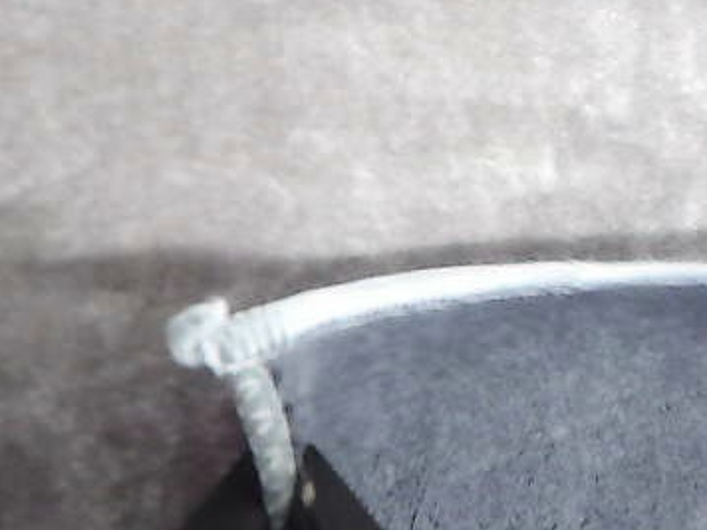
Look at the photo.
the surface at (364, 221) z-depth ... 15.7 centimeters
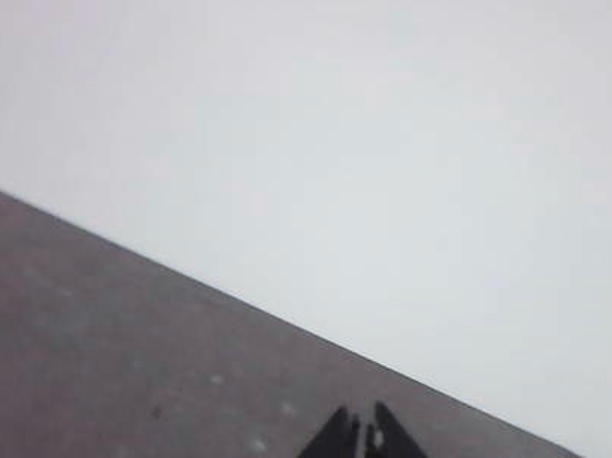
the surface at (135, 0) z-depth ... 68.4 centimeters
